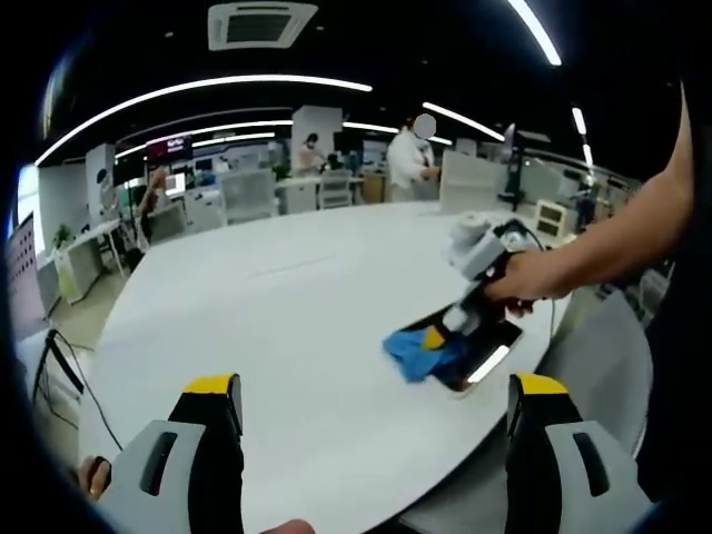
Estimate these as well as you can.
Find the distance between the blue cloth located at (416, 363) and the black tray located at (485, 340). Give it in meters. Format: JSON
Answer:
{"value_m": 0.151}
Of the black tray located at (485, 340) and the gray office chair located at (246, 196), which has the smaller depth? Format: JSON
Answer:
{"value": "black tray"}
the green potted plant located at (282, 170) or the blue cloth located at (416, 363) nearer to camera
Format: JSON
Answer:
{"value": "blue cloth"}
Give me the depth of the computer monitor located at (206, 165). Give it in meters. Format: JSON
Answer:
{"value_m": 4.160}
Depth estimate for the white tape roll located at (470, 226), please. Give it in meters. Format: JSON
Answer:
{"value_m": 0.260}
